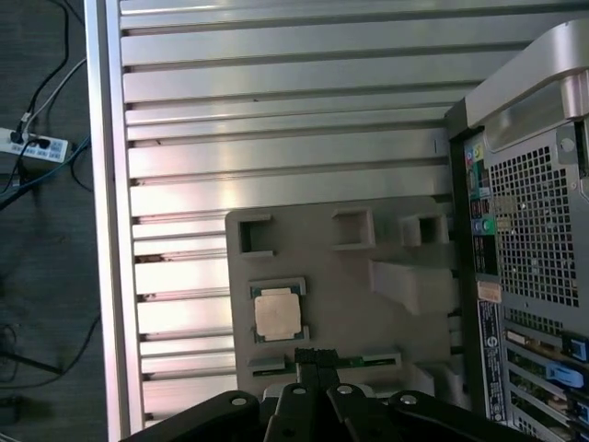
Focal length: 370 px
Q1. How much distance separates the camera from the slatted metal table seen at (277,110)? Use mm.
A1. 381mm

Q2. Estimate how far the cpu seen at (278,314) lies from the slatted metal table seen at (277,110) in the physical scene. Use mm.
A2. 208mm

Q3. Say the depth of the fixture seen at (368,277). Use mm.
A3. 369mm

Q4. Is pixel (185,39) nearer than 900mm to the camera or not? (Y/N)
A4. Y

